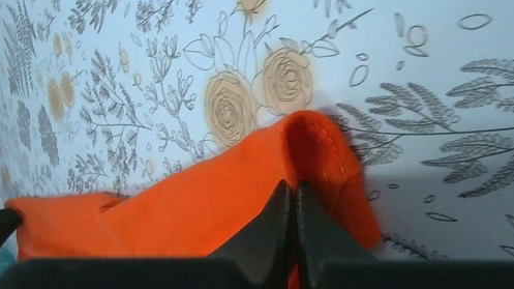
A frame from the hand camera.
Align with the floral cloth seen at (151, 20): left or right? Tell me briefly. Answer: Hmm, left.
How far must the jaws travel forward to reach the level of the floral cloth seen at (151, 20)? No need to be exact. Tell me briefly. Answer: Roughly 4 inches ahead of the tips.
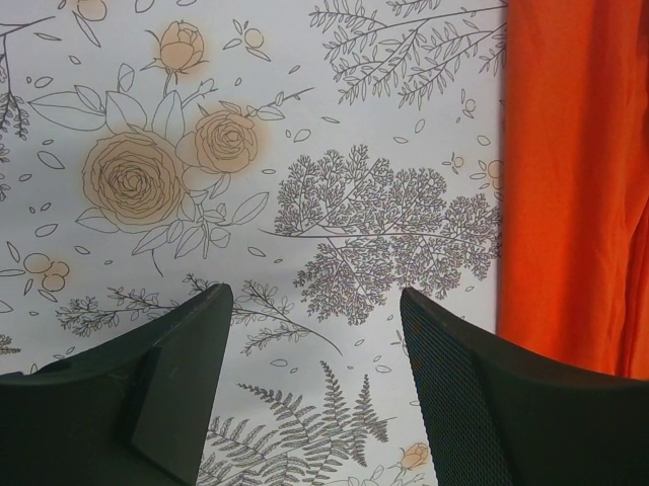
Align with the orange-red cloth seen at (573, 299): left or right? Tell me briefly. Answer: Hmm, right.
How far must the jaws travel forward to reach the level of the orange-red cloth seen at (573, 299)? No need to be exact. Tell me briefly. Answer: Roughly 2 inches ahead of the tips.
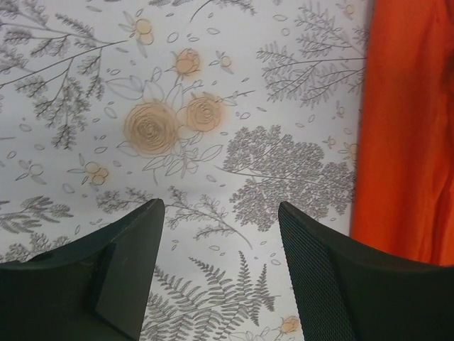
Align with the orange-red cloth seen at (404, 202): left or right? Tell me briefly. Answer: Hmm, right.
